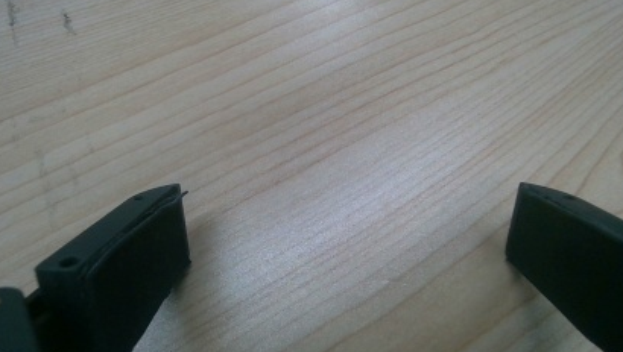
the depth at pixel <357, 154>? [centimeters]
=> about 11.2 cm
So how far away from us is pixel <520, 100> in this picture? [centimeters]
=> about 12.1 cm
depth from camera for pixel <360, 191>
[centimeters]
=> about 10.5 cm
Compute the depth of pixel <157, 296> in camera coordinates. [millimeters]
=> about 72 mm
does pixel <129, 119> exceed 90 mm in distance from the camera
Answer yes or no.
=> yes
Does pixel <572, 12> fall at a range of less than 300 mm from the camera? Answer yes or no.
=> yes
